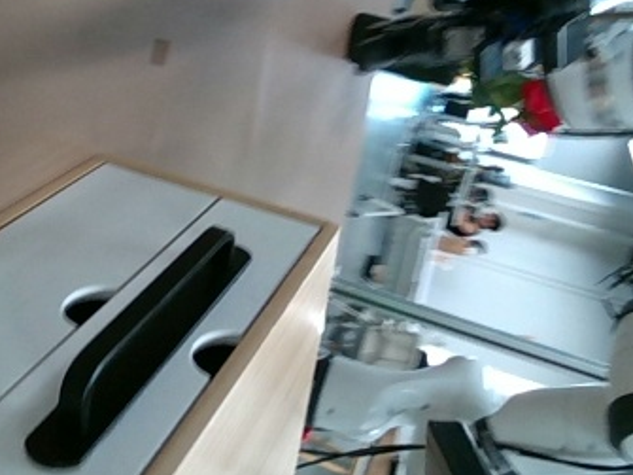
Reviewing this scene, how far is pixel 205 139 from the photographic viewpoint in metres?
0.80

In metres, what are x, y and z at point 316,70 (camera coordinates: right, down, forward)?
(-0.001, -0.273, 1.184)

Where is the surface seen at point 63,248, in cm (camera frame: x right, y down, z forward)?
(-16.0, 0.7, 45.3)

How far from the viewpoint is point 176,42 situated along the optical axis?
26.04 inches

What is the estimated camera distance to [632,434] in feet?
2.82

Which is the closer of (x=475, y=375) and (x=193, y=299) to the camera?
(x=193, y=299)

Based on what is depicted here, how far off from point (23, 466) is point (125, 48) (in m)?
0.36

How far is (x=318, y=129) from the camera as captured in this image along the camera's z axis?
1.31 m

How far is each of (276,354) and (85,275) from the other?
125 millimetres

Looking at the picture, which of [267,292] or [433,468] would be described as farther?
[267,292]

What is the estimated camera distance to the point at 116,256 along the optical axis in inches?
17.86

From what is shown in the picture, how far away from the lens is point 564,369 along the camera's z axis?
1.69 m

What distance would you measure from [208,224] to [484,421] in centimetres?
73.0

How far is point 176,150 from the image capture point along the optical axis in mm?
739

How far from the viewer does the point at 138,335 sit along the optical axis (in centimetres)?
37.1

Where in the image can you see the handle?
(136, 345)

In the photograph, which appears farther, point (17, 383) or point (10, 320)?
point (10, 320)
